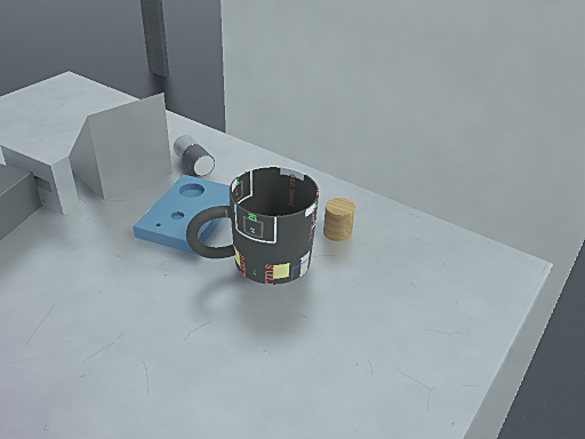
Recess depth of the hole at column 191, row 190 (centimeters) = 0.8 cm
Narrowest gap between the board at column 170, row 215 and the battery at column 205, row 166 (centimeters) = 1.3 cm
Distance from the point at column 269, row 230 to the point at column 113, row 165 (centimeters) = 20.3 cm
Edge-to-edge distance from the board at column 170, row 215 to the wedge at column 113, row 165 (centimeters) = 2.6 cm
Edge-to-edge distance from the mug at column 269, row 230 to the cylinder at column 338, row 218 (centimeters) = 2.3 cm
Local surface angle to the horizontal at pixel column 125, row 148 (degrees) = 90 degrees
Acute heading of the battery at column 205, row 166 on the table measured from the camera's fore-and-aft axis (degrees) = 36 degrees
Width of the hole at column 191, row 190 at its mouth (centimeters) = 2.5 cm
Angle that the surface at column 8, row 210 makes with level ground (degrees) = 90 degrees
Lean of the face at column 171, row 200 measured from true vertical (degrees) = 90 degrees
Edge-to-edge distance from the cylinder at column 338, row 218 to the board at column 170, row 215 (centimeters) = 9.6 cm
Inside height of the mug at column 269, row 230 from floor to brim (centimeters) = 6.8 cm
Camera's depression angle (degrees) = 37 degrees
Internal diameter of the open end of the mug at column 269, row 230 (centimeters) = 7.1 cm
